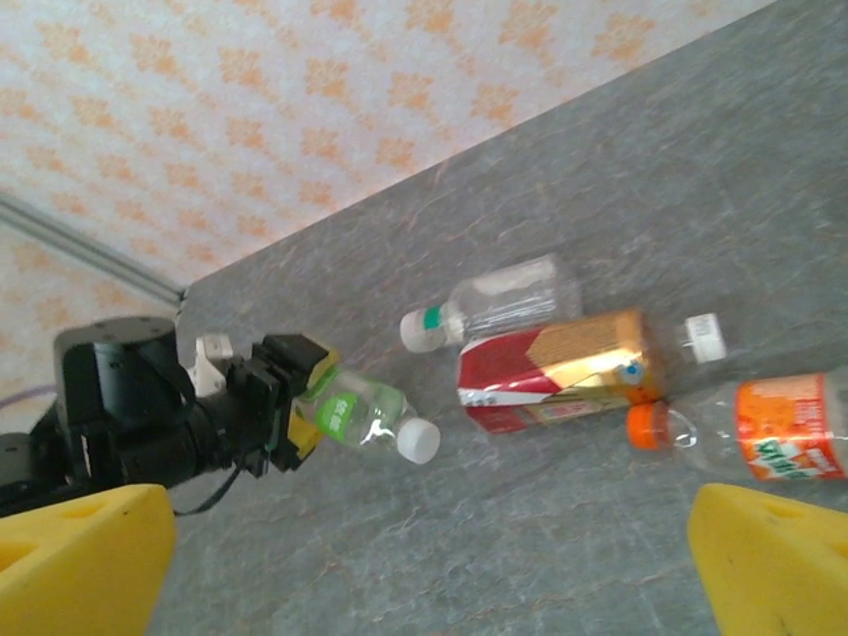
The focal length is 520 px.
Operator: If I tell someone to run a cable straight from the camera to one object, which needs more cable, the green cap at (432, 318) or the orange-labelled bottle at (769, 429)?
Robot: the green cap
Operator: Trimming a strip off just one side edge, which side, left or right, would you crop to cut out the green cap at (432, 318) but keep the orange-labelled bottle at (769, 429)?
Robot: left
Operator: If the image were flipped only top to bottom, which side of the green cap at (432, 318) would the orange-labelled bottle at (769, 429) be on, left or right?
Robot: right
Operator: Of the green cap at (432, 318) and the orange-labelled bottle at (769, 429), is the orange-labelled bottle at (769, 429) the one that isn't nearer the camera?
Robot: no
